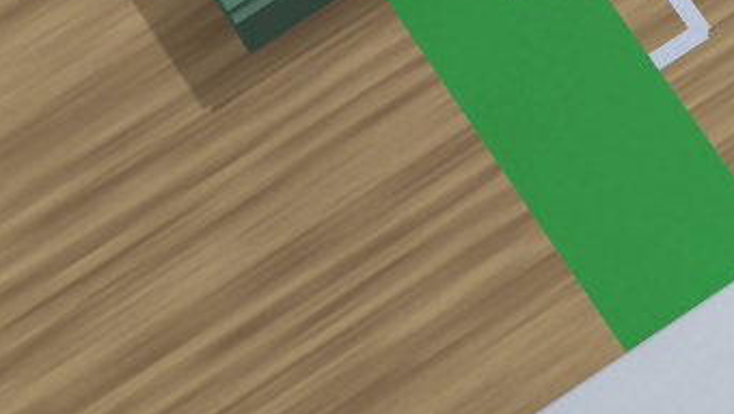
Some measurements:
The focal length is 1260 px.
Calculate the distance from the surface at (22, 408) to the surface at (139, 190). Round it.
2 cm
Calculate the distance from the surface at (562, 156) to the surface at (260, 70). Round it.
3 cm
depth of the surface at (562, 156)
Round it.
11 cm
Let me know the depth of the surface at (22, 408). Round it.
11 cm
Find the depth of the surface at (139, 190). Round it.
11 cm
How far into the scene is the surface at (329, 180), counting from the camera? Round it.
11 cm
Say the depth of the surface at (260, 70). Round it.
11 cm
